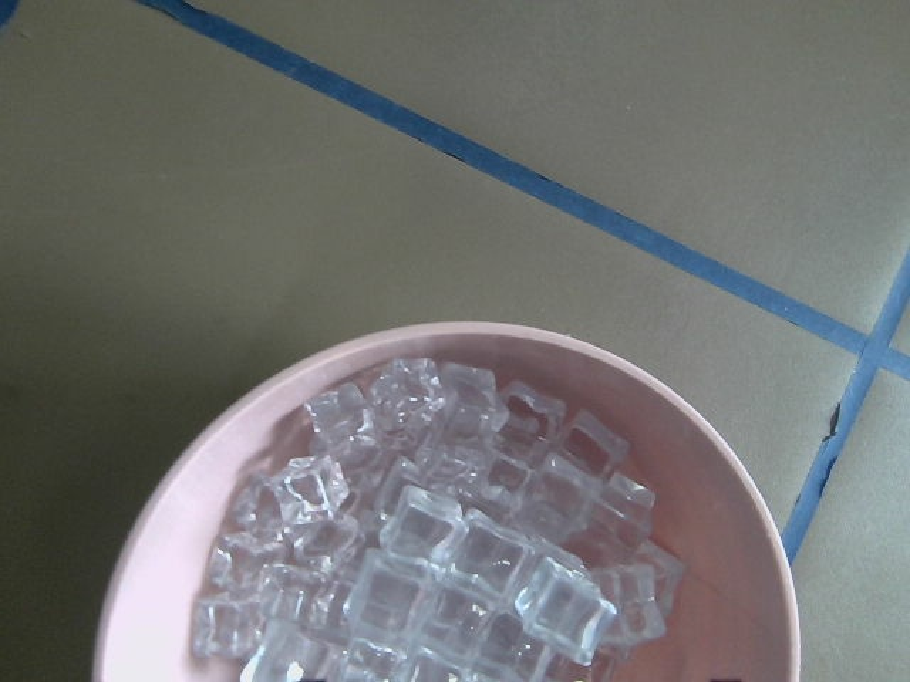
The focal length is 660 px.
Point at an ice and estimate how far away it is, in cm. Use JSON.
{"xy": [563, 611], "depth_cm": 21.4}
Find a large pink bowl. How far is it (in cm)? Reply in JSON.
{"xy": [734, 628], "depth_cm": 22.0}
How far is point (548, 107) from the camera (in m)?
0.29
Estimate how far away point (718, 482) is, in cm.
20.6
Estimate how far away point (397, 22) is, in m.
0.28
